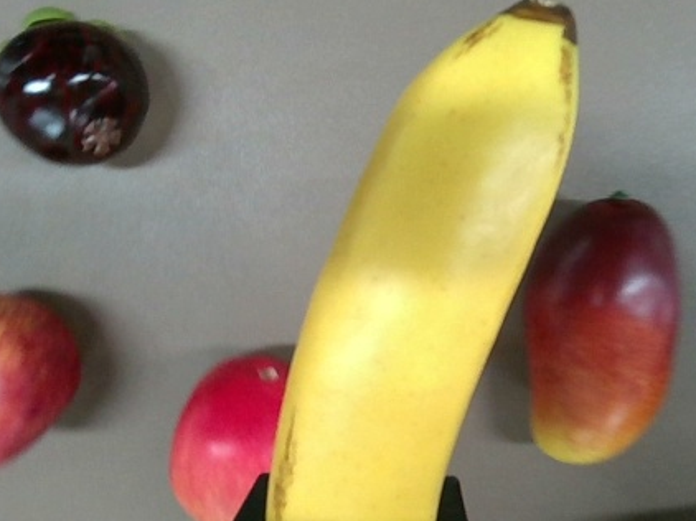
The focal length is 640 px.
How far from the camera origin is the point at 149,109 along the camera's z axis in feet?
1.027

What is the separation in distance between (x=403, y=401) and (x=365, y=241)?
0.095 feet

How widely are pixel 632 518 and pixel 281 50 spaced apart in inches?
11.73

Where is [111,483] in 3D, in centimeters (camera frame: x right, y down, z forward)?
(-12.4, 11.8, 34.0)

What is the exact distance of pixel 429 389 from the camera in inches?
4.39

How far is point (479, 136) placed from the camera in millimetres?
106

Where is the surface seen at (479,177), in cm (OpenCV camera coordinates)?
(2.2, -1.4, 10.6)

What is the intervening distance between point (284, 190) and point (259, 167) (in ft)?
0.052

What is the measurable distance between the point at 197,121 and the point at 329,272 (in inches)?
8.53

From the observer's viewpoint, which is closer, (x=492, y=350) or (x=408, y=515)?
(x=408, y=515)

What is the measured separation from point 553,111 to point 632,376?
0.609 feet

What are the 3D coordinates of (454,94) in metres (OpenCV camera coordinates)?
(0.018, -0.028, 0.109)

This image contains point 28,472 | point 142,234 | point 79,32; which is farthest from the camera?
point 28,472

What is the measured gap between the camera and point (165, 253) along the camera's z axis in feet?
1.054

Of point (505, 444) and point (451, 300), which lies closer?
point (451, 300)

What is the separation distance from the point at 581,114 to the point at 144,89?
0.649 feet

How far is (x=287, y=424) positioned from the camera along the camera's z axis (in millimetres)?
119

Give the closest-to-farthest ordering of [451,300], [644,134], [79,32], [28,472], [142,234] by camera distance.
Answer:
[451,300], [79,32], [644,134], [142,234], [28,472]

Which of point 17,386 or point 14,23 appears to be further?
point 14,23

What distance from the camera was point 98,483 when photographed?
0.340 metres

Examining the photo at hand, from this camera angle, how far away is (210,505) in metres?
0.265

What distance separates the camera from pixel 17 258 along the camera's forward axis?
327 millimetres

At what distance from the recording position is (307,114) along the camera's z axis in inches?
12.12
